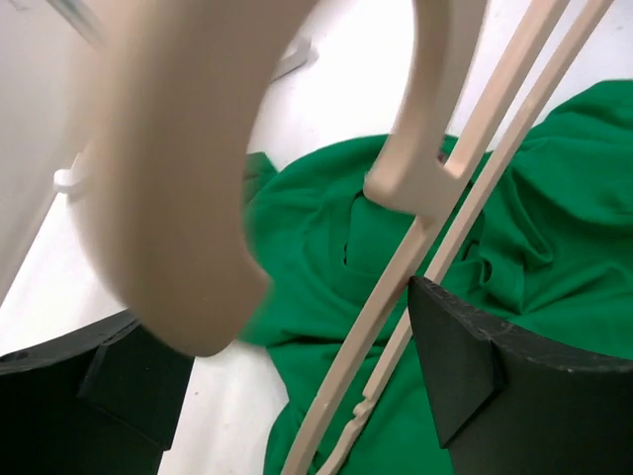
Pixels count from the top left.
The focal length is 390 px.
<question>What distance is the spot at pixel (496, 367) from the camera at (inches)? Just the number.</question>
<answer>3.0</answer>
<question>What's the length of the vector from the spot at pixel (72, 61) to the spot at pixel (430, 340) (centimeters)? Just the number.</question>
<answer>66.3</answer>
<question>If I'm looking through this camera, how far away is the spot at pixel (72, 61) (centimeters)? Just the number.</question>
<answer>56.1</answer>
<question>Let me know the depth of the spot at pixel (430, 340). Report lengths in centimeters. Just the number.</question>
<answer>11.9</answer>
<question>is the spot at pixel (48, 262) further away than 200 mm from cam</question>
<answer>yes</answer>
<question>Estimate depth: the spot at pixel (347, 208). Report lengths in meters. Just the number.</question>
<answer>0.337</answer>
